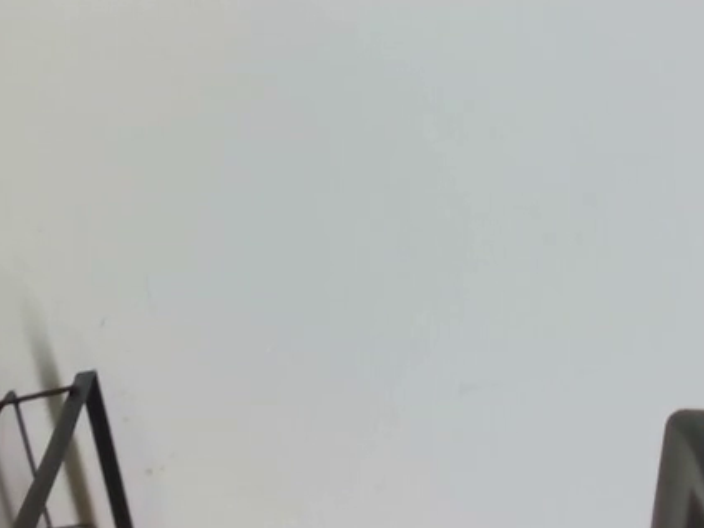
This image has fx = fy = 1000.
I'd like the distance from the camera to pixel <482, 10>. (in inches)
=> 25.9
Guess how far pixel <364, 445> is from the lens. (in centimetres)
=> 75.4
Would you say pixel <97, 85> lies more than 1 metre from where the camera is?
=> no
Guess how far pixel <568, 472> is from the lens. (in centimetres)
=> 76.9
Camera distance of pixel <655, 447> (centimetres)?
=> 76.8
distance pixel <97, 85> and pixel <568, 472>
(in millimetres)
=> 446
